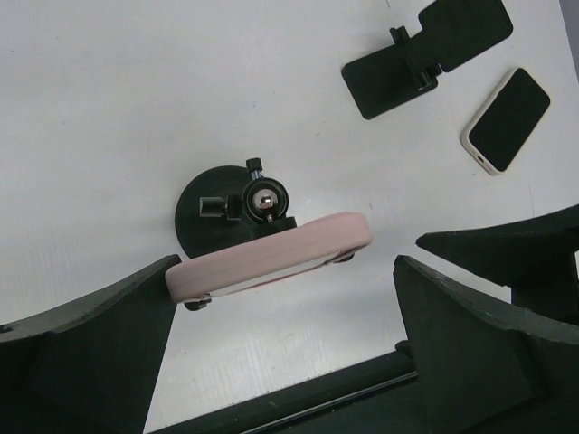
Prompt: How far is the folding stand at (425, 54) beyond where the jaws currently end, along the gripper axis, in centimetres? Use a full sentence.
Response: To be level with the folding stand at (425, 54), the gripper must still advance 28.7 cm.

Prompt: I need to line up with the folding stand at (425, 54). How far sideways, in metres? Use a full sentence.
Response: The sideways correction needed to align the end effector with the folding stand at (425, 54) is 0.141 m right.

